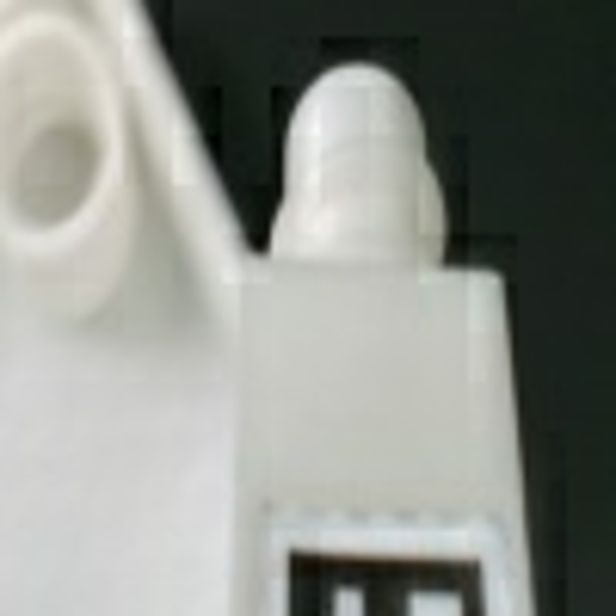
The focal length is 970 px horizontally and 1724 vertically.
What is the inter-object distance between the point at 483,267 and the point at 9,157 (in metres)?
0.111

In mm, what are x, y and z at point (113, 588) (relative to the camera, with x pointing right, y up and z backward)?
(-41, -34, -209)

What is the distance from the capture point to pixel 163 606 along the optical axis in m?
0.209

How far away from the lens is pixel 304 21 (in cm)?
24.3

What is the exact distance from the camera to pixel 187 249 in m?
0.224

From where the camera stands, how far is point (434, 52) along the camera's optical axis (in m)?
0.243

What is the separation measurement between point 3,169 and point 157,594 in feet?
0.212

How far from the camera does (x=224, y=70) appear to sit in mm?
238

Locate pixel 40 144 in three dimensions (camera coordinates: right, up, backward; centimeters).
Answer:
(-6.2, 2.1, -22.6)

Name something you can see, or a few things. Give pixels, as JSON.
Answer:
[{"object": "leg", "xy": [385, 446]}]

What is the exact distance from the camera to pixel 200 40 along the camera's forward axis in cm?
23.9

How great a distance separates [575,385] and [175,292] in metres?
0.095

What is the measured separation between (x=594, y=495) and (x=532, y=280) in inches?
1.27

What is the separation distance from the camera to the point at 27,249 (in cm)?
21.5

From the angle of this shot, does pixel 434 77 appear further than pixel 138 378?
Yes

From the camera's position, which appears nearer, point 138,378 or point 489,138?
point 138,378

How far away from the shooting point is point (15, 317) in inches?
8.63
